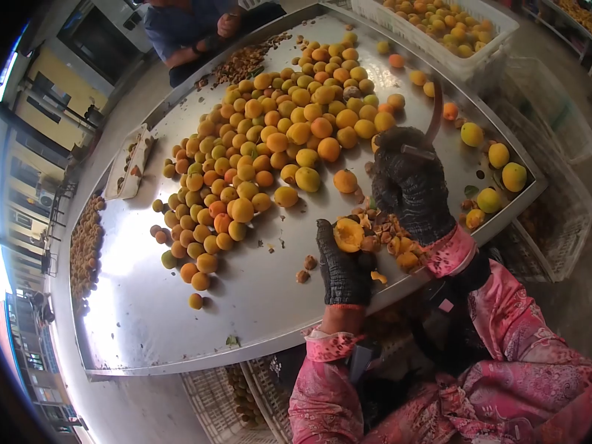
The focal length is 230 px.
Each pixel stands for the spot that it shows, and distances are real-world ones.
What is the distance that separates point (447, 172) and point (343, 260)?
266 mm

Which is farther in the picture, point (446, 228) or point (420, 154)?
point (446, 228)

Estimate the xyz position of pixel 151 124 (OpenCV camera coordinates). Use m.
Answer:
(-0.668, -0.422, 0.809)

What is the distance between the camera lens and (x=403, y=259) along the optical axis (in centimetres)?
32.8

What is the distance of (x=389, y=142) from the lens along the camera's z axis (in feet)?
0.634

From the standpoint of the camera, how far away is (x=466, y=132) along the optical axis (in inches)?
12.62

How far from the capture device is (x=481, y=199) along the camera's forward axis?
0.296 meters

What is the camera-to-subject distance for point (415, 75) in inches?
15.45

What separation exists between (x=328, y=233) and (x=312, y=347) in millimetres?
160

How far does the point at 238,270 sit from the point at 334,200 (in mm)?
252

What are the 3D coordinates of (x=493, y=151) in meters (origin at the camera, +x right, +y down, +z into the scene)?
(0.367, -0.130, 0.290)

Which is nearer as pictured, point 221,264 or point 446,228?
point 446,228

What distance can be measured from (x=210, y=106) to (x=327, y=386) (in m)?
0.828

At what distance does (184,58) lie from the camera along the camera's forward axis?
673 millimetres

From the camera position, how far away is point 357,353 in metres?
0.247

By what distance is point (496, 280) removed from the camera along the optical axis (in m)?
0.190

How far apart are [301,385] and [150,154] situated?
0.916m

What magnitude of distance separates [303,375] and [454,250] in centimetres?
26.6

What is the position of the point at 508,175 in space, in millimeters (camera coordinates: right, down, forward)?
(376, -79, 264)

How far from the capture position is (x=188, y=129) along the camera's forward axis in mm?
692
